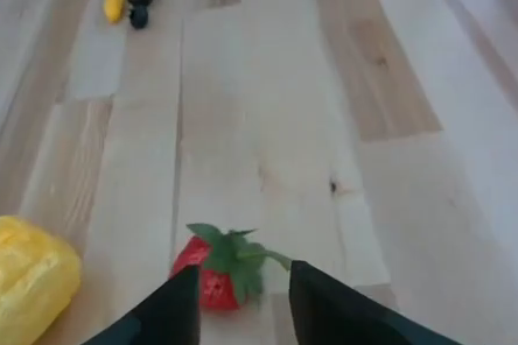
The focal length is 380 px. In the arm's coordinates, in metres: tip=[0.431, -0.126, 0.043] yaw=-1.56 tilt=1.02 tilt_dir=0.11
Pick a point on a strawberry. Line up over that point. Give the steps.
Strawberry: pixel (229, 257)
Going straight down, the gripper lands at: (253, 333)
Error right in the picture ~ -0.006 m
Error up in the picture ~ 0.024 m
Picture right, in the arm's axes = (cos(yaw), sin(yaw)) = (cos(-1.56), sin(-1.56)) = (0.011, -1.000)
Picture up, in the arm's axes = (-sin(yaw), cos(yaw)) = (1.000, 0.011)
Move = error right * picture right + error up * picture up = -0.006 * (0.011, -1.000) + 0.024 * (1.000, 0.011) = (0.024, 0.006) m
Goal = tip + move = (0.431, -0.126) + (0.024, 0.006) = (0.455, -0.120) m
Distance to move = sqrt(0.024**2 + 0.006**2) = 0.025 m
Lined up already (within 0.02 m)? 0.025 >= 0.02, so no
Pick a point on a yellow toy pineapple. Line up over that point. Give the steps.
Yellow toy pineapple: pixel (2, 287)
Going straight down, the gripper lands at: (253, 333)
Error right in the picture ~ -0.085 m
Error up in the picture ~ 0.009 m
Picture right, in the arm's axes = (cos(yaw), sin(yaw)) = (cos(-1.56), sin(-1.56)) = (0.011, -1.000)
Picture up, in the arm's axes = (-sin(yaw), cos(yaw)) = (1.000, 0.011)
Move = error right * picture right + error up * picture up = -0.085 * (0.011, -1.000) + 0.009 * (1.000, 0.011) = (0.008, 0.085) m
Goal = tip + move = (0.431, -0.126) + (0.008, 0.085) = (0.439, -0.041) m
Distance to move = sqrt(0.008**2 + 0.085**2) = 0.085 m
Lined up already (within 0.02 m)? 0.085 >= 0.02, so no
